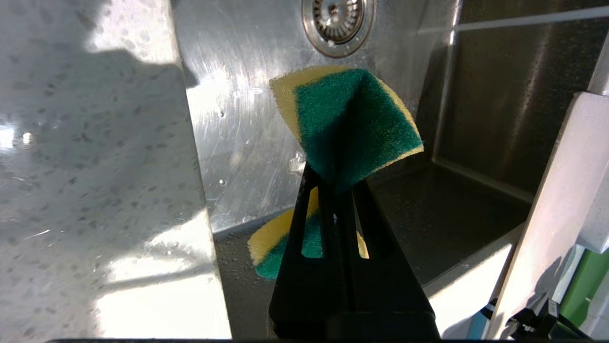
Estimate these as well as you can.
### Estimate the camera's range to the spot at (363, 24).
42 cm

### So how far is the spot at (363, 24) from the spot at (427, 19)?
13 cm

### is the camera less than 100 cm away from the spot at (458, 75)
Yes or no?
yes

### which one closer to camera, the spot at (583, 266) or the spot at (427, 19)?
the spot at (427, 19)

